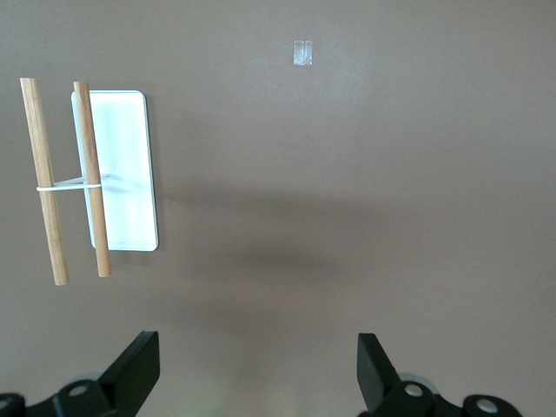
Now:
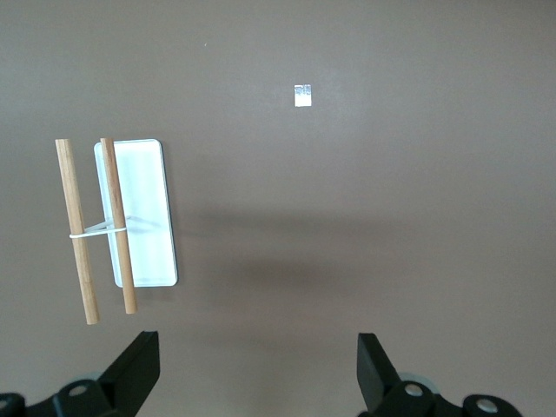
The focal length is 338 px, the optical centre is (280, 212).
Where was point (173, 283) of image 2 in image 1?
[153, 249]
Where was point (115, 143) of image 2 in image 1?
[94, 92]
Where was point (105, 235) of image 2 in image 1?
[79, 192]
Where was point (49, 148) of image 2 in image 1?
[20, 94]
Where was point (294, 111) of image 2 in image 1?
[292, 70]
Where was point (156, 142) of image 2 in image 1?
[140, 94]
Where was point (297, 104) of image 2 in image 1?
[296, 62]
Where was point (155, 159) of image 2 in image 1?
[138, 113]
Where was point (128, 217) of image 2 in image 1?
[106, 175]
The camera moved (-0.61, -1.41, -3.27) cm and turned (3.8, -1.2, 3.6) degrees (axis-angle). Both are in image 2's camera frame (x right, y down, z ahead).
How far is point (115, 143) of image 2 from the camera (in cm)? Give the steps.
Match in image 1: (94, 92)
Lens distortion: small
With the camera's turn undone = (94, 92) rotated by (-3.8, 1.2, -3.6) degrees = (100, 129)
Parallax in x = 100 - 115 = -15 px
Pixels from centre = 100 - 280 = -180 px
Depth = (focal length · move right - pixels from centre · move ahead) / parallax = (338 · (-0.61) - (-180) · (-3.27)) / (-15) = (-206.18 - 588.6) / (-15) = -794.78 / (-15) = 53.0 cm
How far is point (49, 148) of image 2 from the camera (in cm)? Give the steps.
Match in image 1: (20, 94)
Lens distortion: small
With the camera's turn undone = (20, 94) rotated by (-3.8, 1.2, -3.6) degrees = (30, 136)
Parallax in x = 30 - 49 = -19 px
Pixels from centre = 30 - 280 = -250 px
Depth = (focal length · move right - pixels from centre · move ahead) / parallax = (338 · (-0.61) - (-250) · (-3.27)) / (-19) = (-206.18 - 817.5) / (-19) = -1023.68 / (-19) = 53.9 cm
